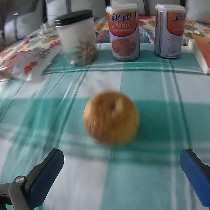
Q: Depth to the yellow-brown round fruit at (111, 117), please. Give it in centimeters. Digits only.
A: 14
Q: Ignore everything else; how wide is the yellow-brown round fruit at (111, 117) in centimeters? Digits only.
A: 6
